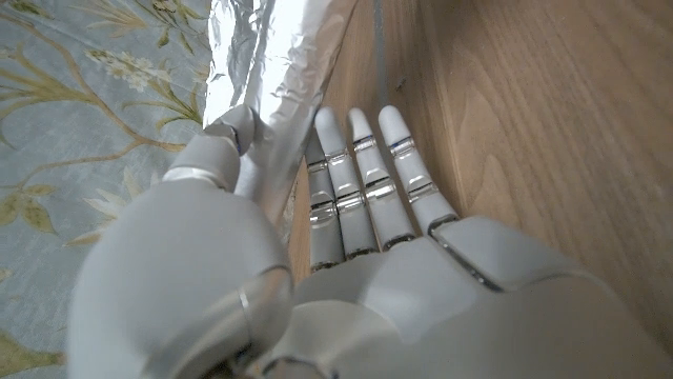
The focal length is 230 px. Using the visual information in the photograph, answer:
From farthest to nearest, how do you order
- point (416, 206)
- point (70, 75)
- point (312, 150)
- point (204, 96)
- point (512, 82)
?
point (204, 96) → point (70, 75) → point (512, 82) → point (312, 150) → point (416, 206)

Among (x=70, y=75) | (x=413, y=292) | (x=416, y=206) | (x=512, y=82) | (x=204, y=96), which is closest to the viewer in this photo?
(x=413, y=292)

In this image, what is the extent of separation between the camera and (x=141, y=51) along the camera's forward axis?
0.410 metres

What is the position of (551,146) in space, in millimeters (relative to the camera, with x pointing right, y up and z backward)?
(134, 27, -142)

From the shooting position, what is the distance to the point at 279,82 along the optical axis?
0.118 meters

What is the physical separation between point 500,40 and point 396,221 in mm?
187

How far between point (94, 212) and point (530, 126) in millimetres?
437

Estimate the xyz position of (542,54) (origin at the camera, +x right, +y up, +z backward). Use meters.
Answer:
(0.145, 0.089, -0.161)

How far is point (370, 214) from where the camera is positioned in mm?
115

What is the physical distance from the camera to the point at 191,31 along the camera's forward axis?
500 mm

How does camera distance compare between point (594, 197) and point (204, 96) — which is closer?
point (594, 197)

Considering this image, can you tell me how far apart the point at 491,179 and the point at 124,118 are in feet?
1.522

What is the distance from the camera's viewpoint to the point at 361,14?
1.507ft

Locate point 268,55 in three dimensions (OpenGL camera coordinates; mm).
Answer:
(-31, 64, -117)

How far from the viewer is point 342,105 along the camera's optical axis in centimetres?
42.0

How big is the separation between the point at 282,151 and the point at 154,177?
310 millimetres

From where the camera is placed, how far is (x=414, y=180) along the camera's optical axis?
4.62 inches

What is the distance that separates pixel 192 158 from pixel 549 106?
0.201 metres

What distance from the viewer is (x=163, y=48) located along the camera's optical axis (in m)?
0.438

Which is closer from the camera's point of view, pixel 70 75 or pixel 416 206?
pixel 416 206

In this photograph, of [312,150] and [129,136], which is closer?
[312,150]

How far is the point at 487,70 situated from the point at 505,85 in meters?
0.025

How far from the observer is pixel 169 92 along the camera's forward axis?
40.7 centimetres
